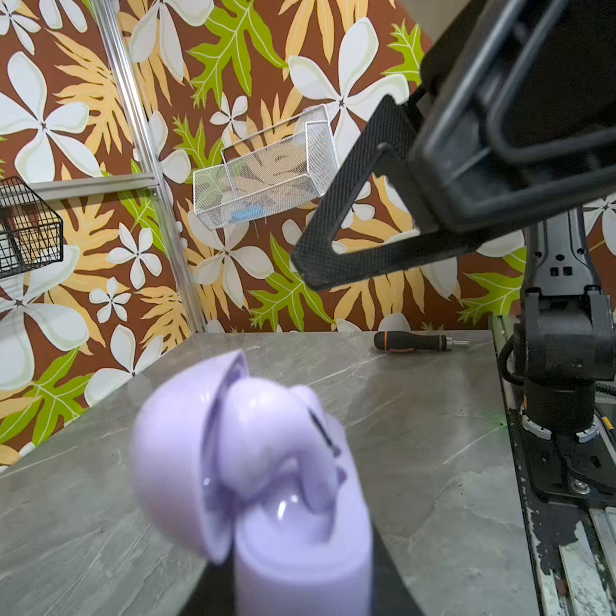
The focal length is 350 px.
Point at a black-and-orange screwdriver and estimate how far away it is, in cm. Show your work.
Pixel: (388, 341)
Endpoints: (374, 341), (468, 341)
Size in pixels = 468 - 374 = 94 px
Real size ≈ 15.7 cm
Depth = focal length * real size / size in pixels = 350 * 15.7 / 94 = 58.5 cm
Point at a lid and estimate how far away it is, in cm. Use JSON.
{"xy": [186, 501], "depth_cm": 5.3}
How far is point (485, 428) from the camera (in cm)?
41.9
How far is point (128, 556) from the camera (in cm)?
36.0
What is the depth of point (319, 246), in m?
0.121
